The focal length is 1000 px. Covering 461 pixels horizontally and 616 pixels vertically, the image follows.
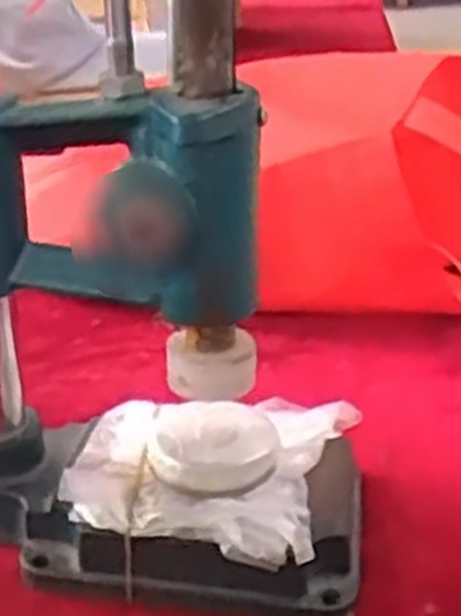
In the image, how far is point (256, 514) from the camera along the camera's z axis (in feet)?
1.402

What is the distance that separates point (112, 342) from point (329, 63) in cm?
27.2

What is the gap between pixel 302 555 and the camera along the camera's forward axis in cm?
41.8

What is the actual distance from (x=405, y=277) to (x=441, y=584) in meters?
0.235

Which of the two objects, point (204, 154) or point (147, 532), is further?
point (147, 532)

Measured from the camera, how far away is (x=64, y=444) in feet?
1.618

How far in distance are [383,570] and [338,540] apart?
0.038 metres

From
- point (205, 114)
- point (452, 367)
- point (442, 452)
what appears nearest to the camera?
point (205, 114)

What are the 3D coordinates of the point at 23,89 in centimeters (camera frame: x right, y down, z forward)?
(-18.1, -19.0, 84.8)

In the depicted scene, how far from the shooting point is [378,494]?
0.509 meters

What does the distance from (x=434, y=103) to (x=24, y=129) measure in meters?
0.393

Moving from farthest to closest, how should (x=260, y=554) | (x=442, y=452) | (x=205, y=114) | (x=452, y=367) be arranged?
(x=452, y=367) > (x=442, y=452) > (x=260, y=554) > (x=205, y=114)

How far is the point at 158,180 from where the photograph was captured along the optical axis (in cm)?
39.8

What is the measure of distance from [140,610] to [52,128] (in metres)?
0.206

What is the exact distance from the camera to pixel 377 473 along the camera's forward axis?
525 mm

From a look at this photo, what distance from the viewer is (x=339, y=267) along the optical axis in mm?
637

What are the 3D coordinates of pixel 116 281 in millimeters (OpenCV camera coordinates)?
(-50, -12, 431)

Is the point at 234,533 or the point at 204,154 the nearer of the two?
the point at 204,154

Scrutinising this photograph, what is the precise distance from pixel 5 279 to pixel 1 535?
0.408 feet

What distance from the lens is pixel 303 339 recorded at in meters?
0.653

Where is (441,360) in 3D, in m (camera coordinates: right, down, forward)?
(0.129, 0.031, 0.640)

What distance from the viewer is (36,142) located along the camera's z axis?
1.347ft
